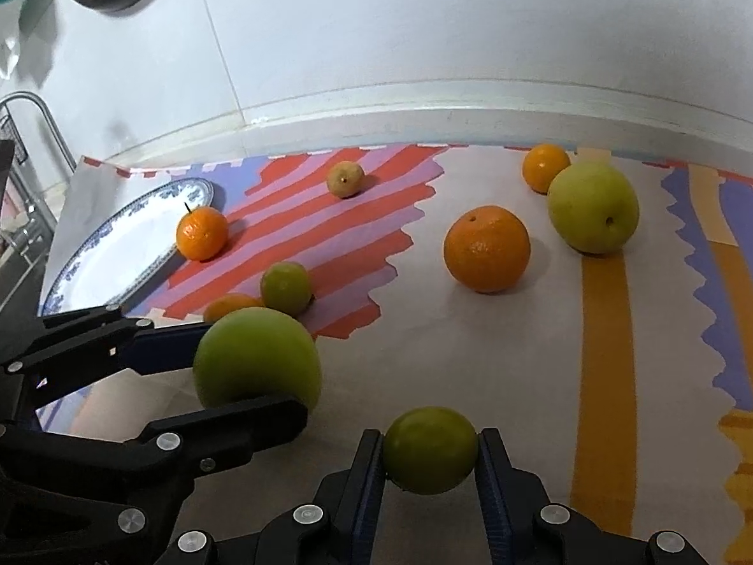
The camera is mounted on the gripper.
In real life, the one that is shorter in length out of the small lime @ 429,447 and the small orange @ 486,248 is the small lime.
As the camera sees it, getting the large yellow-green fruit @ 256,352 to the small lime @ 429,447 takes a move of 56 mm to the right, 25 mm down and 15 mm back.
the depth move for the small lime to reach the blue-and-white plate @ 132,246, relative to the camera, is farther
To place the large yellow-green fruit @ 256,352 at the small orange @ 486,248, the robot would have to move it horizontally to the right in the image.
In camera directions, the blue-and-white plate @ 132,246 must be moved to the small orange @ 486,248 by 313 mm to the right, 48 mm down and 122 mm back.
